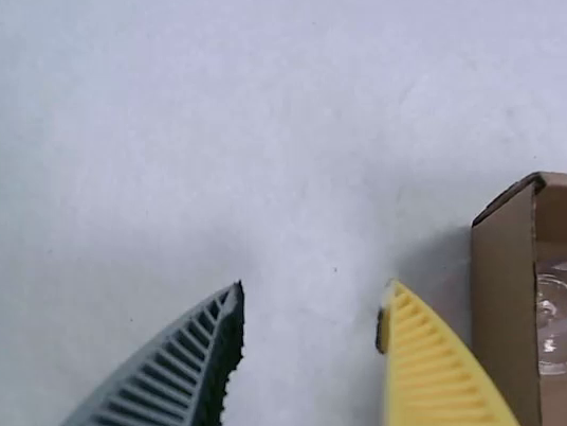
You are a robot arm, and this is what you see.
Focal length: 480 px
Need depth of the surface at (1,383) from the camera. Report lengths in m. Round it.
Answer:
0.18 m
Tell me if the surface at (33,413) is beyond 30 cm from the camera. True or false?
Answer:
false
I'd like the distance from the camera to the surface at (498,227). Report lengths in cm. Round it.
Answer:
16 cm
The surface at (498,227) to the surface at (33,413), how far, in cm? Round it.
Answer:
18 cm
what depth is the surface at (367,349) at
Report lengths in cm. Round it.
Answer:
19 cm
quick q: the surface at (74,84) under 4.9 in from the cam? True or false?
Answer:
false
